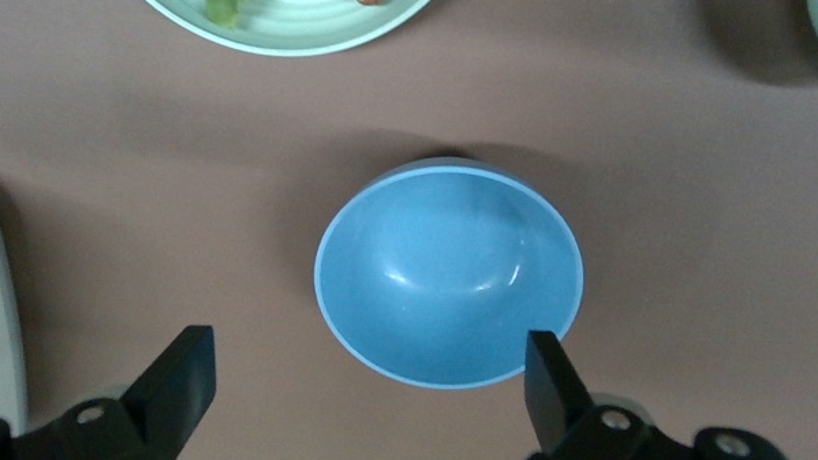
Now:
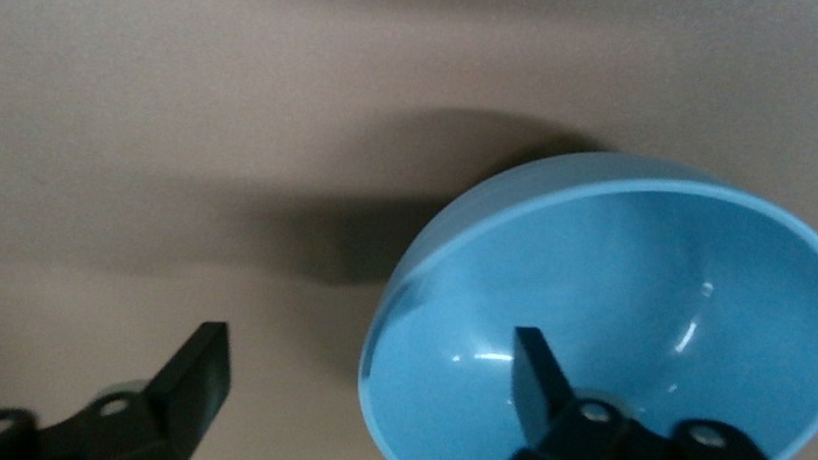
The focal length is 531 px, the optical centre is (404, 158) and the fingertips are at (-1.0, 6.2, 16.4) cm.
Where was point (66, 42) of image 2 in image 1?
[173, 75]
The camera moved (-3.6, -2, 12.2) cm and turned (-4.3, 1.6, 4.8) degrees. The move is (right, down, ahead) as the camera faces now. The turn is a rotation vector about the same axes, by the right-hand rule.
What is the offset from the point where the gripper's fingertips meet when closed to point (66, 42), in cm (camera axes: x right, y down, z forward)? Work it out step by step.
Same point in image 1: (173, 75)
Lens distortion: small
Corrected for the turn = (173, 75) rotated by (4.3, -1.6, -4.8) degrees = (144, 53)
Disparity in x = 144 - 66 = 78 px
Pixels from centre = 144 - 404 = -260 px
Depth = (focal length · move right - pixels from centre · move ahead) / disparity = (531 · (-3.6) - (-260) · 12.2) / 78 = (-1911.6 - (-3172)) / 78 = 1260.4 / 78 = 16.2 cm
Right of the camera = (x - centre x) · depth / focal length = (66 - 404) · 16.2 / 531 = -10.3 cm
Down from the camera = (y - centre y) · depth / focal length = (42 - 158) · 16.2 / 531 = -3.5 cm
From the fingertips = (right, down, depth) - fingertips = (-10.3, -3.5, 16.2) - (-1.0, 6.2, 16.4) = (-9.3, -9.7, -0.2) cm
If I closed now, would that point be between the fingertips? no
